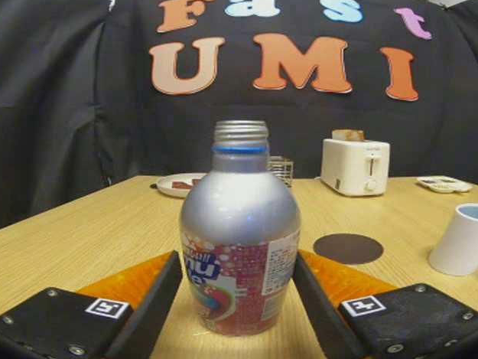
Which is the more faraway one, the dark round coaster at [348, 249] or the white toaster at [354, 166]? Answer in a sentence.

Of the dark round coaster at [348, 249] and the white toaster at [354, 166], the more distant from the viewpoint is the white toaster.

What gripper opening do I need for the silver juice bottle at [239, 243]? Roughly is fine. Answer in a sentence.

The width of the silver juice bottle at [239, 243] is 0.06 meters.

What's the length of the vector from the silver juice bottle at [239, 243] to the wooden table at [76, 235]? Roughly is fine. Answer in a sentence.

The straight-line distance between the silver juice bottle at [239, 243] and the wooden table at [76, 235] is 0.35 meters.

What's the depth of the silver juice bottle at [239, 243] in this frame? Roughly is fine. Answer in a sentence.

The estimated depth of the silver juice bottle at [239, 243] from the camera is 0.12 meters.

